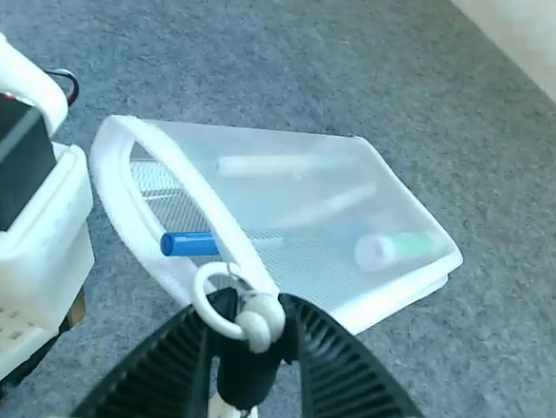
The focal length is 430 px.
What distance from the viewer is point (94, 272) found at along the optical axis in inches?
9.27

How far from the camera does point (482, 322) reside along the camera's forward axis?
284 millimetres

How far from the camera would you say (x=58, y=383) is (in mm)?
199

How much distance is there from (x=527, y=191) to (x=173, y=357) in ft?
1.244

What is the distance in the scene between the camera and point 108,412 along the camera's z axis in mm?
77

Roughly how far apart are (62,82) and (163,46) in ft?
0.307

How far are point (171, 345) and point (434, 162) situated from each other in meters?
0.325

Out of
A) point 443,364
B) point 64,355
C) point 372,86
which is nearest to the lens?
point 64,355

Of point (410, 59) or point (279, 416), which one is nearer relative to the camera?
point (279, 416)

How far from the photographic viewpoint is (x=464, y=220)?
1.110 ft

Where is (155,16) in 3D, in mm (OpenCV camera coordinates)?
(-111, -174, 393)

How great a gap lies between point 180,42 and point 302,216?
20.9cm

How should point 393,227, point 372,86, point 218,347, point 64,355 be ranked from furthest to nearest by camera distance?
1. point 372,86
2. point 393,227
3. point 64,355
4. point 218,347

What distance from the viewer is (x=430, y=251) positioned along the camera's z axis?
0.987ft

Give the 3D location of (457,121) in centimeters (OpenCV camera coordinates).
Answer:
(17.6, -8.6, 42.0)

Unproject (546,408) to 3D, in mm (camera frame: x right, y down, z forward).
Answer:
(165, 122, 258)

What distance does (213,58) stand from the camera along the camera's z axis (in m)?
0.378

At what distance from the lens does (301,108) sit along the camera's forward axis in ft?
1.211

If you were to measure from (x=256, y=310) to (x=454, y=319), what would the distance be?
0.680ft

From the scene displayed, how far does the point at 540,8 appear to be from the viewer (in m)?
0.481

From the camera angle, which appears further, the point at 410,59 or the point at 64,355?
the point at 410,59

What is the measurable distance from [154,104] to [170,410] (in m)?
0.279

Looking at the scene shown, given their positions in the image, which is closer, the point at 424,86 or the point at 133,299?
the point at 133,299
